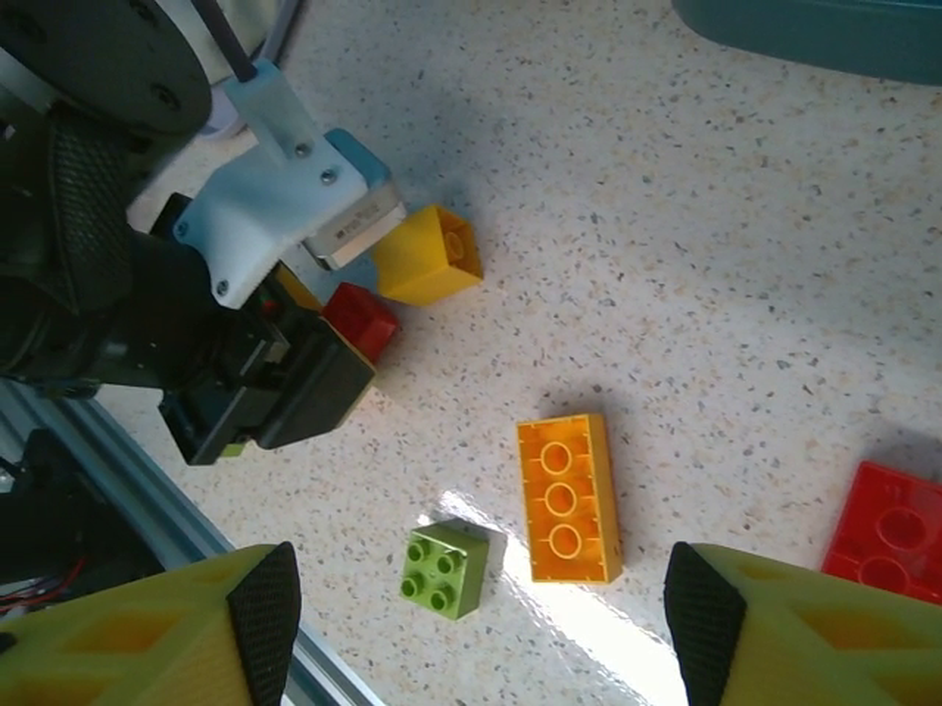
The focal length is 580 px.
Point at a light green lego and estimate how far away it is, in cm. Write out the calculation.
Position in the image: (448, 568)
Edge pixels: (436, 612), (453, 520)
Size in pixels = √((453 − 436)² + (612 − 520)²) = 94 px
Actual size ≈ 4.3 cm
Depth = focal length × actual size ÷ size in pixels = 580 × 4.3 ÷ 94 = 26.5 cm
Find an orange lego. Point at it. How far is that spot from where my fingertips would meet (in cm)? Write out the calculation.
Where the fingertips would meet: pixel (481, 572), depth ≈ 9.3 cm
Orange lego: pixel (567, 497), depth ≈ 22.5 cm
Ahead = object depth − fingertip depth = 22.5 − 9.3 = 13.2 cm
Right of the fingertips ≈ 3.5 cm
Down from the fingertips ≈ 2.0 cm
Straight-line distance = √(ahead² + right² + down²) = √(13.2² + 3.5² + 2.0²) = 13.8 cm
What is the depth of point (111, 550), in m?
0.399
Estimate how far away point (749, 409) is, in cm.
21.4
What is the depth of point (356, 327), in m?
0.289
